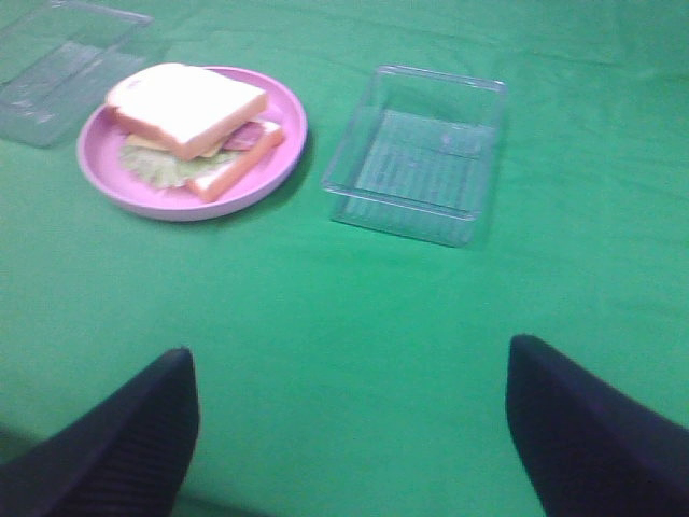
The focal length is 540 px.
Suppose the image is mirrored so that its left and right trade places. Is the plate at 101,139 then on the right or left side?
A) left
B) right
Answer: B
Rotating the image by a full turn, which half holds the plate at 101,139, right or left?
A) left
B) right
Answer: A
